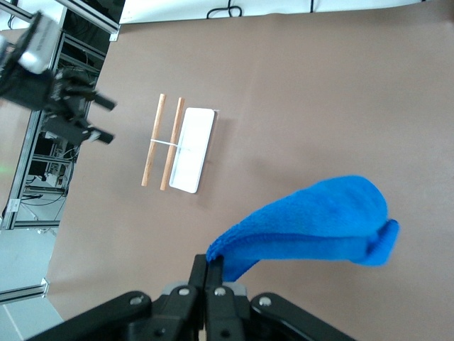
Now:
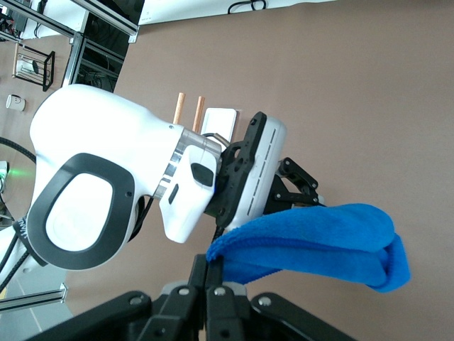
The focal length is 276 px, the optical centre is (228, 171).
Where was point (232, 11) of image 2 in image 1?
[210, 16]
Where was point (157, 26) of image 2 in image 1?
[138, 26]
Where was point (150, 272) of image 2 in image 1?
[133, 264]
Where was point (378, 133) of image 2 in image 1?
[338, 134]
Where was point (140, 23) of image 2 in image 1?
[121, 21]
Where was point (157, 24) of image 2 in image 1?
[138, 24]
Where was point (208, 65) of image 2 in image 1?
[188, 67]
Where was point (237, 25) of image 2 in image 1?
[216, 30]
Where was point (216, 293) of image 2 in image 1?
on the gripper
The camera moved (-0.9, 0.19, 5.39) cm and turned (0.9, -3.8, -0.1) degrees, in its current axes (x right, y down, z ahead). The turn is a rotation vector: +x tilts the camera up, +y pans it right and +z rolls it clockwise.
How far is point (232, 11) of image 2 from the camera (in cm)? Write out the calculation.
Match in image 1: (210, 16)
Lens distortion: small
With the camera's turn undone = (210, 16) rotated by (-0.9, 3.8, 0.1) degrees = (229, 22)
Disparity in y = 22 - 11 = 11 px
Pixels from centre = 22 - 171 = -149 px
Depth = (focal length * move down - pixels from centre * move ahead) / disparity = (276 * 0.19 - (-149) * 5.39) / 11 = (52.44 - (-803.11)) / 11 = 855.55 / 11 = 77.8 cm
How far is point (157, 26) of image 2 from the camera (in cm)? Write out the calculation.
Match in image 1: (138, 26)
Lens distortion: small
With the camera's turn undone = (138, 26) rotated by (-0.9, 3.8, 0.1) degrees = (159, 34)
Disparity in y = 34 - 26 = 8 px, too small to triangulate
Depth by eye ≈ 101.1 cm
